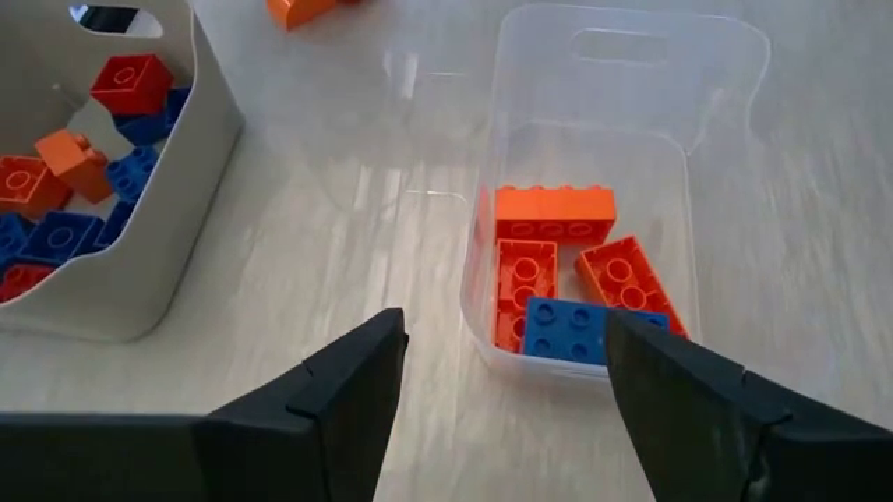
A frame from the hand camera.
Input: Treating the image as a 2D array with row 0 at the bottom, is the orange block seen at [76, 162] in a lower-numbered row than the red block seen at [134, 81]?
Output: yes
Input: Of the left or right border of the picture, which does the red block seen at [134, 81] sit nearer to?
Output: left
